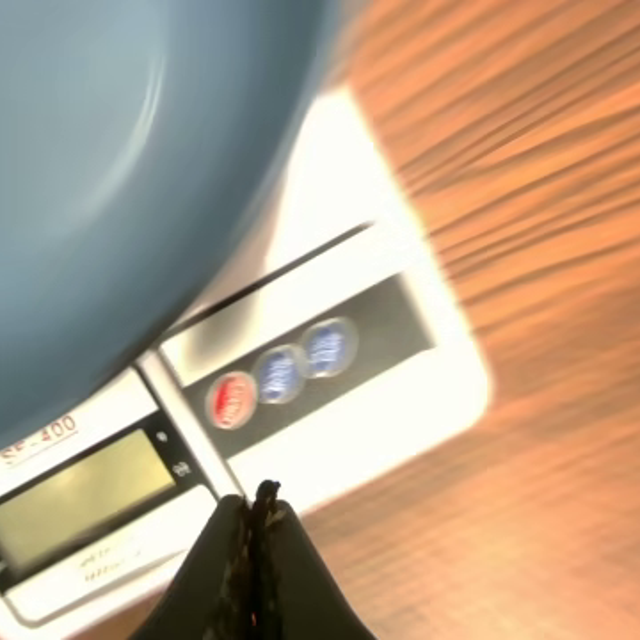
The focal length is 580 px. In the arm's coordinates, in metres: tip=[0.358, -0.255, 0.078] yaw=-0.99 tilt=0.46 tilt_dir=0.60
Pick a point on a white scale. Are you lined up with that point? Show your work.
White scale: at (313, 376)
Spot straight below the gripper: (260, 448)
Offset right in the picture: about 0.014 m
Offset up in the picture: about 0.020 m
Picture right, in the arm's axes = (cos(yaw), sin(yaw)) = (cos(-0.99), sin(-0.99)) = (0.549, -0.836)
Picture up, in the arm's axes = (-sin(yaw), cos(yaw)) = (0.836, 0.549)
Move = offset right * picture right + offset up * picture up = 0.014 * (0.549, -0.836) + 0.020 * (0.836, 0.549) = (0.024, -0.001) m
Target = tip + move = (0.358, -0.255) + (0.024, -0.001) = (0.382, -0.256) m
Length of the move = sqrt(0.024^2 + (-0.001)^2) = 0.024 m
Lined up (within 0.02 m)? 0.024 >= 0.02, so no
